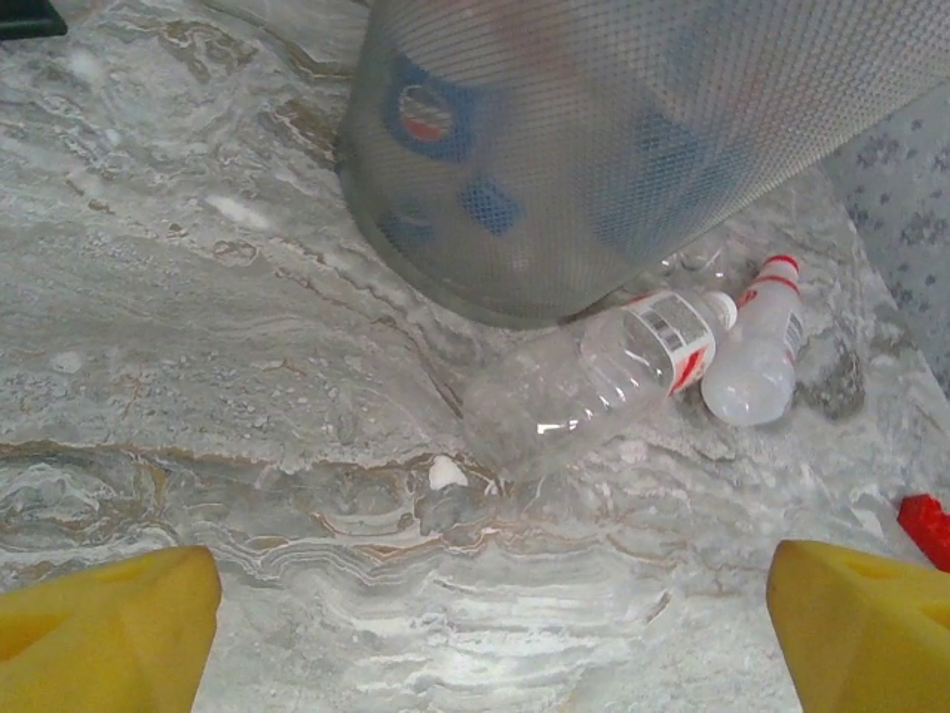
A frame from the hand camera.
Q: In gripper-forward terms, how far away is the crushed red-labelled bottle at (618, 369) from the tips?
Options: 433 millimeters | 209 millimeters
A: 209 millimeters
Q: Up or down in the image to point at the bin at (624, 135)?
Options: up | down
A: up
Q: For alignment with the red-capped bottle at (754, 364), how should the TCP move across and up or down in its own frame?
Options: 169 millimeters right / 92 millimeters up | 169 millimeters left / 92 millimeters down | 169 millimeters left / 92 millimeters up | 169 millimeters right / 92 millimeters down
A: 169 millimeters right / 92 millimeters down
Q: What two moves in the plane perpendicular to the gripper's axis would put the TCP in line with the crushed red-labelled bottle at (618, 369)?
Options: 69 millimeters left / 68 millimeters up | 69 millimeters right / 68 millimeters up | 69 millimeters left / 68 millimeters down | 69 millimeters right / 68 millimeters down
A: 69 millimeters right / 68 millimeters down
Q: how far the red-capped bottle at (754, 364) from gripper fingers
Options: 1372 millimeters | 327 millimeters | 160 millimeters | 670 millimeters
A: 327 millimeters
